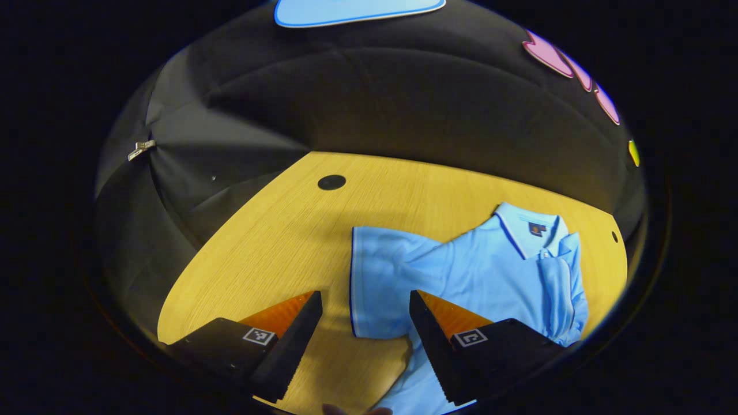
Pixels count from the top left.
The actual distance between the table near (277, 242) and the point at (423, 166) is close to 12.5 in.
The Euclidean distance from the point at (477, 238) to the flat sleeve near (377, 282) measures 6.0 in.
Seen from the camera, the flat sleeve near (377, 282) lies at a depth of 7.0 in.
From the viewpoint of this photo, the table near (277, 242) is 8.9 in away.
